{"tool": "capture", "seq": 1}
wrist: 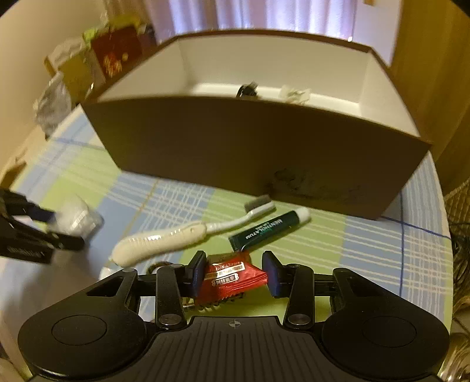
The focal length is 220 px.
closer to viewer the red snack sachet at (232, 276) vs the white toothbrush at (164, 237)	The red snack sachet.
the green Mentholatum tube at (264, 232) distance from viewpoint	20.2 centimetres.
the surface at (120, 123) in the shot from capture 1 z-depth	19.7 centimetres.
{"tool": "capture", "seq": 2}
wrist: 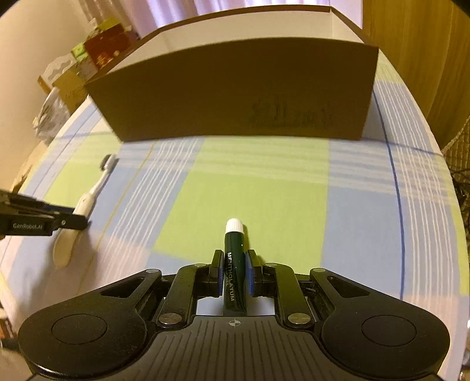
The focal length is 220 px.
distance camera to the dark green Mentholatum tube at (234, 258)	13.4 centimetres.
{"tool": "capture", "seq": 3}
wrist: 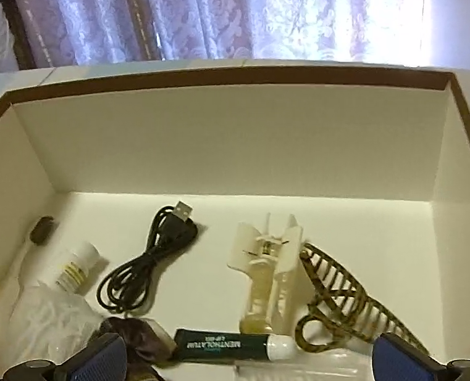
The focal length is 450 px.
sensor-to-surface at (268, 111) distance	31.7 centimetres.
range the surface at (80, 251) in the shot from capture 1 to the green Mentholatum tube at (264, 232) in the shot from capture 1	22.0 centimetres.
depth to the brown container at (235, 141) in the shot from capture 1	18.0 centimetres.
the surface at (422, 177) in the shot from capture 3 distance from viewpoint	32.6 centimetres.
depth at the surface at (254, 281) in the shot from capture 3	27.7 centimetres.
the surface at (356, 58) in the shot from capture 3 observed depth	140.7 centimetres.
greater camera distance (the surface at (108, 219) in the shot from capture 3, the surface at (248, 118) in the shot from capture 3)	The surface at (108, 219) in the shot from capture 3.
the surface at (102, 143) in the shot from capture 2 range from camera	33.1 centimetres.
